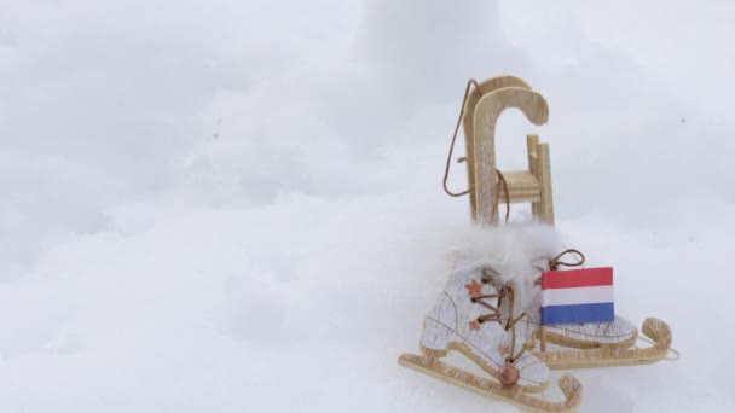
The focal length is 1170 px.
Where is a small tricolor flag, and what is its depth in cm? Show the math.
Pixel: (577, 296)
Endpoints: (542, 300), (612, 292)
Span in the image = sqrt((612 - 542)^2 + (300 - 292)^2) = 70 px
True span ≈ 3.4 cm
Depth = focal length * true span / span in the image = 1170 * 3.4 / 70 = 56.8 cm
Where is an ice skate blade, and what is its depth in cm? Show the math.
Pixel: (612, 350)
Endpoints: (542, 361), (671, 339)
Span in the image = sqrt((671 - 542)^2 + (361 - 339)^2) = 131 px
True span ≈ 6.3 cm
Depth = focal length * true span / span in the image = 1170 * 6.3 / 131 = 56.3 cm
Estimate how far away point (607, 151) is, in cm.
74.8
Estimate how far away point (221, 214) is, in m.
0.708
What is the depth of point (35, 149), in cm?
74.7
